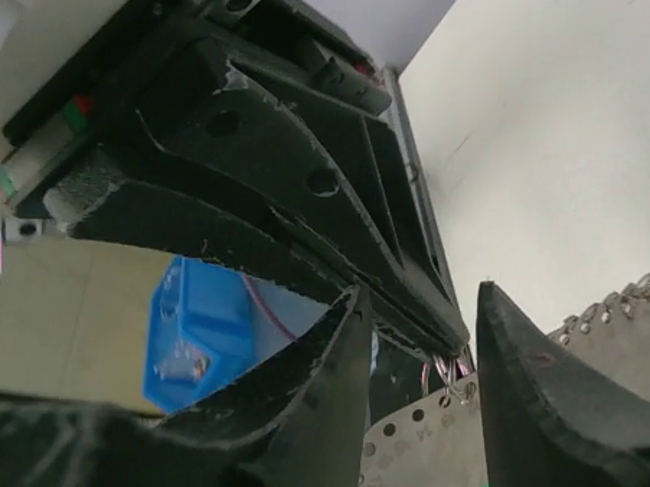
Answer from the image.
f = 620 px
Give me the direct distance from point (x=571, y=10) to point (x=533, y=5). (in cm) Answer: 6.1
Point (x=437, y=278) from point (x=167, y=310), distance in cm? Answer: 93.2
Based on this photo, what's the distance between point (x=136, y=18) and point (x=46, y=280) in cm? Answer: 301.7
Distance from camera: which is greater, point (x=46, y=280) or point (x=437, y=278)? Answer: point (x=46, y=280)
